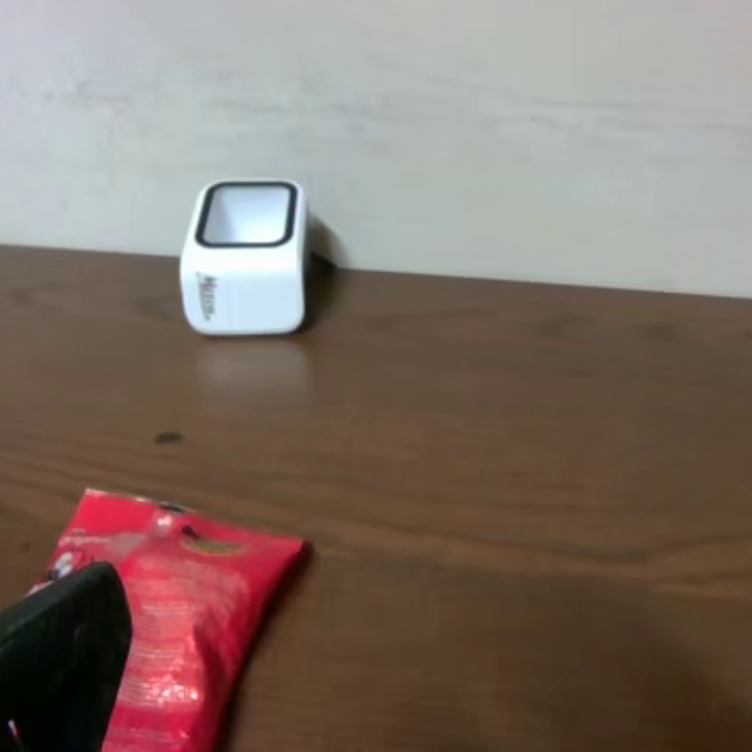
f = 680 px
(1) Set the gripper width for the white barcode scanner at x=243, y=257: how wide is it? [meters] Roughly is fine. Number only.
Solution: 0.09
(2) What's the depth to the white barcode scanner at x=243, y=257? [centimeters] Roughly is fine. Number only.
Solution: 48
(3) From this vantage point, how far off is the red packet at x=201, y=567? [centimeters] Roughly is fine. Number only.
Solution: 27
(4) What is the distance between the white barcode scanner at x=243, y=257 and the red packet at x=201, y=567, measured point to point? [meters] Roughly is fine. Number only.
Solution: 0.27
